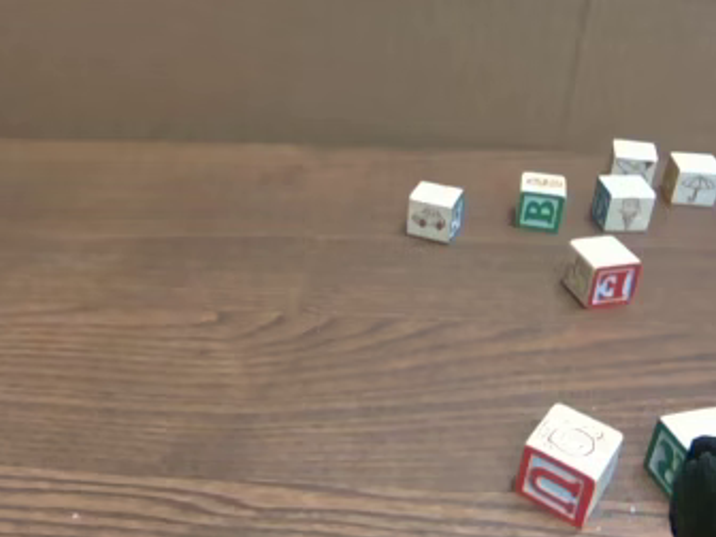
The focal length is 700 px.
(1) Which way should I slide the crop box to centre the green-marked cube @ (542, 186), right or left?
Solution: right
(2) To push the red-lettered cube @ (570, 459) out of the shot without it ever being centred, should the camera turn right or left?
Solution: left
